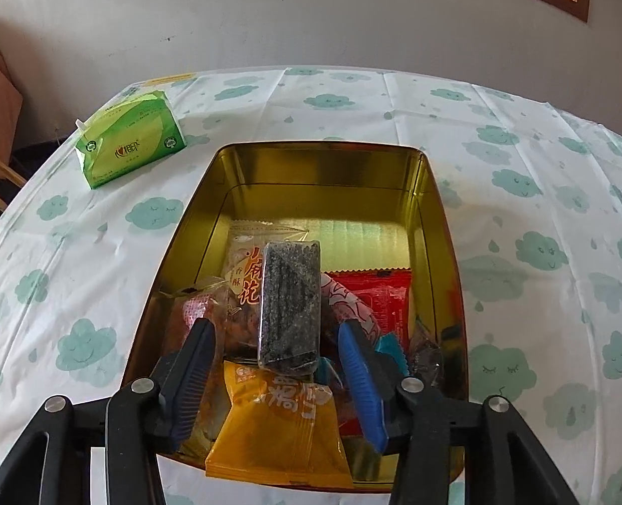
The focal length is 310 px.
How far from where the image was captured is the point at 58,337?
19.3cm

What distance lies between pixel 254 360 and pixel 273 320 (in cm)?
4.4

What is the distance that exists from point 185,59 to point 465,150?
4.089 feet

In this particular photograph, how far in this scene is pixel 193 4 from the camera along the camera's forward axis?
2.813ft

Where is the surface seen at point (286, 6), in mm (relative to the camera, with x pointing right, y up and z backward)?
(-58, 891, -860)

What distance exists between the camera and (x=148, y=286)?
0.736ft

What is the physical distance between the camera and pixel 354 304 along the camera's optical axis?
0.518 feet

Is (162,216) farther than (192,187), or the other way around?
(192,187)

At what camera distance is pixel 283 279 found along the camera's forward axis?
5.49 inches

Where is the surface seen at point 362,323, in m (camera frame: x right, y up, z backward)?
(0.026, -0.036, -0.152)

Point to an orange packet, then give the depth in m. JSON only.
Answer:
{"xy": [278, 438], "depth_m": 0.116}

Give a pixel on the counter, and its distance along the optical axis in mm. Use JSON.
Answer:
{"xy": [529, 187], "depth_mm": 278}

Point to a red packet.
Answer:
(373, 298)

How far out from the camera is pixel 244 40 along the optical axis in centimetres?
98.2

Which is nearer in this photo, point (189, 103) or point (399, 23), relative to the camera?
point (189, 103)

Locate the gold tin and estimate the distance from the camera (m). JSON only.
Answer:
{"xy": [319, 168], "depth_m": 0.260}

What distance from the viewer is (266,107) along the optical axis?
38.5cm

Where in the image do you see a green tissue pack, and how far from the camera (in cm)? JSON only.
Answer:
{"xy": [130, 139], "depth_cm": 29.4}

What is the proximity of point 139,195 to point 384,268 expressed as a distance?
0.258 metres

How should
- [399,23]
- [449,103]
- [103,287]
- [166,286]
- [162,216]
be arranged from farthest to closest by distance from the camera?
[399,23] > [449,103] > [162,216] > [103,287] > [166,286]

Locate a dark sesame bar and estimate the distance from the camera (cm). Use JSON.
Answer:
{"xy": [288, 302], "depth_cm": 13.6}

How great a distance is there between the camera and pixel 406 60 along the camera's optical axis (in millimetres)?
956

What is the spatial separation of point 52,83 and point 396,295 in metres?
2.076
